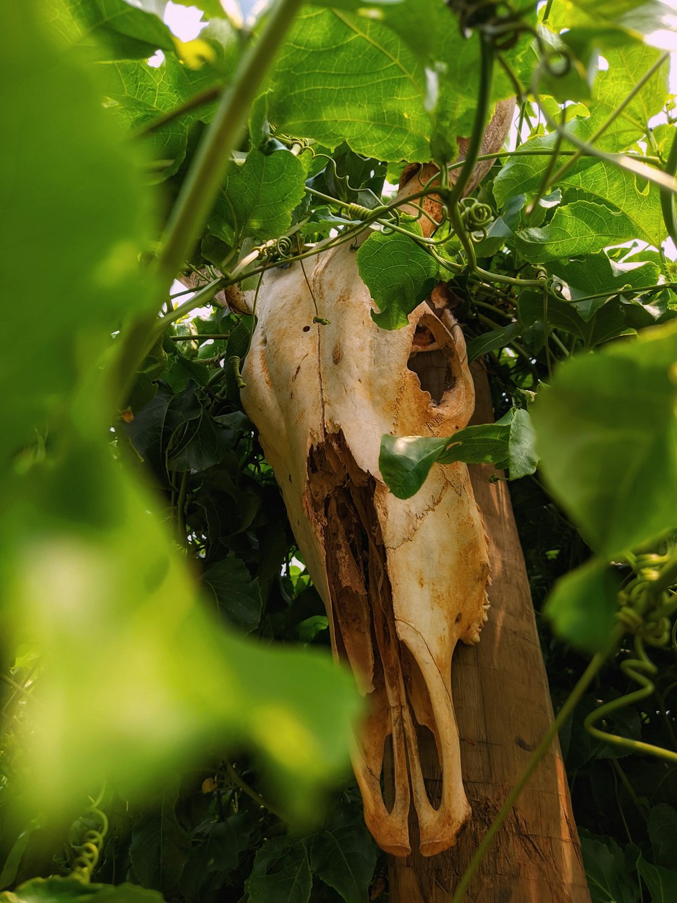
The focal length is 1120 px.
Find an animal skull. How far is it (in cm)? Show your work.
Pixel: (367, 526)
Edge pixels: (329, 250), (437, 851)
Apparent span = sqrt((437 - 329)**2 + (851 - 250)**2) = 611 px
Physical span ~ 48.9 cm
Depth = focal length * physical span / apparent span = 1120 * 48.9 / 611 = 89.6 cm
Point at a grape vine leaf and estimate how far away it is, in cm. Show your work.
Pixel: (351, 86)
Edge pixels: (286, 42), (428, 147)
Apparent span = sqrt((428 - 286)**2 + (147 - 42)**2) = 177 px
Physical span ~ 10.6 cm
Depth = focal length * physical span / apparent span = 1120 * 10.6 / 177 = 67.1 cm
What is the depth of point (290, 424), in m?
0.92
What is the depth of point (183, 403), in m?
1.12
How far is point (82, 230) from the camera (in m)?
0.40
